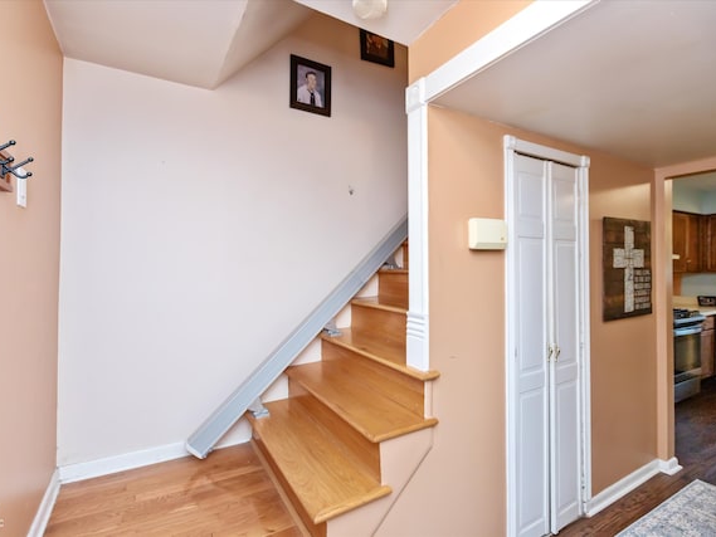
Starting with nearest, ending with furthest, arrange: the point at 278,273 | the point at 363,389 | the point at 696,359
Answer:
the point at 363,389, the point at 278,273, the point at 696,359

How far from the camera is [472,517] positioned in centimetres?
164

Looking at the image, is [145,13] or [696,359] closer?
[145,13]

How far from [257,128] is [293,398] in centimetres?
181

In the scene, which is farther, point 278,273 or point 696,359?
point 696,359

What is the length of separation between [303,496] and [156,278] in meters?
1.42

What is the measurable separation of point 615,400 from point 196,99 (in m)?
3.30

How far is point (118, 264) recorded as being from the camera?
1.92 m

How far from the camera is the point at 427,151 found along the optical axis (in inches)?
59.0

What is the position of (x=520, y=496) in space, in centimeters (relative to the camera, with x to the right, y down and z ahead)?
(82, 115, 180)

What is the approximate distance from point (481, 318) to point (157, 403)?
1.86m

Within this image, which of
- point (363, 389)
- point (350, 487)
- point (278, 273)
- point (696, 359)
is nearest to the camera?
point (350, 487)

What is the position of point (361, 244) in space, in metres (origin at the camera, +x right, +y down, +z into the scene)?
(0.03, -0.19, 2.76)

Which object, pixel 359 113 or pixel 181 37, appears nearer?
pixel 181 37

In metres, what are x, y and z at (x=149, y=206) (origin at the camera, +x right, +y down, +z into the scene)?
(-1.21, -0.36, 1.99)

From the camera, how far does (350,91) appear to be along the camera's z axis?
2.73 metres

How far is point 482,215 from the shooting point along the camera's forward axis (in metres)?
1.69

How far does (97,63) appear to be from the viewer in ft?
6.12

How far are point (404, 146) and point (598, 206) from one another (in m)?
1.50

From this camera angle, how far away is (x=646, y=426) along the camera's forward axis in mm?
2563

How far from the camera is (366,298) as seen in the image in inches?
108

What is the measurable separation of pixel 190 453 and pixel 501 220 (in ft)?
7.14

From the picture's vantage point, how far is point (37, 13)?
4.54 feet
